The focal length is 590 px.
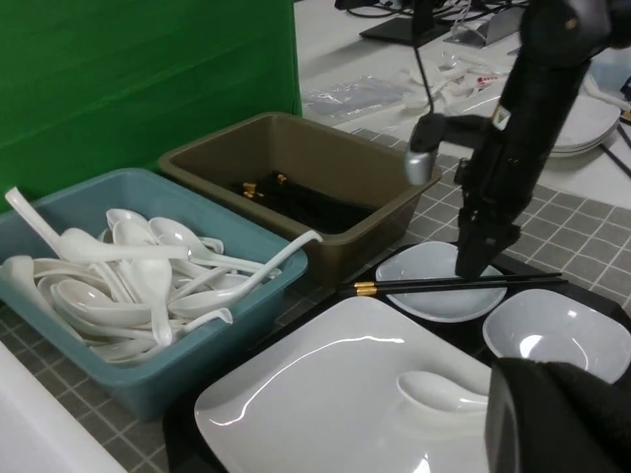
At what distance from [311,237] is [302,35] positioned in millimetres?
1052

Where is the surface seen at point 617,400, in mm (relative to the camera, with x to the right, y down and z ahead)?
(49, 27, 96)

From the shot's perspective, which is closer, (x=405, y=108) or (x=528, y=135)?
(x=528, y=135)

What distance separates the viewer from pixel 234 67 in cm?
79.9

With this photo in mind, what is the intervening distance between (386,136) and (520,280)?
43.2 centimetres

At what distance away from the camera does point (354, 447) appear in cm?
48.9

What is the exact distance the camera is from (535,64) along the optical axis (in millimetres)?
454

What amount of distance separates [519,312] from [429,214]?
228mm

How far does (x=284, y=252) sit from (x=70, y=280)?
21.1 cm

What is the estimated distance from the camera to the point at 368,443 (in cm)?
49.3

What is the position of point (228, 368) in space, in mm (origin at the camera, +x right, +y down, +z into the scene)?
(-82, 124, 559)

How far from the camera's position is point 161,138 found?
0.755 meters

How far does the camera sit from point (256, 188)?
83.5 cm

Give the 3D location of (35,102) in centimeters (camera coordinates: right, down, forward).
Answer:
(-28.8, -13.8, 61.6)

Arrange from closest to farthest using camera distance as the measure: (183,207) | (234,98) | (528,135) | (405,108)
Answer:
(528,135) → (183,207) → (234,98) → (405,108)

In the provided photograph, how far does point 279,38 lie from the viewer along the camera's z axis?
2.760ft

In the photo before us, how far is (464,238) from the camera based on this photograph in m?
0.555

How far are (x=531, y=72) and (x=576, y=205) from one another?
1.369ft

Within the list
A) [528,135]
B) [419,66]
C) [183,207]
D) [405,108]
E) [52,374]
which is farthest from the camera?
[419,66]

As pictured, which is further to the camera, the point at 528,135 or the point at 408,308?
the point at 408,308

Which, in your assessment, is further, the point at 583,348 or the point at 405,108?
the point at 405,108

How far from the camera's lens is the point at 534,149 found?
0.488m

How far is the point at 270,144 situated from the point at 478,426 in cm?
51.9
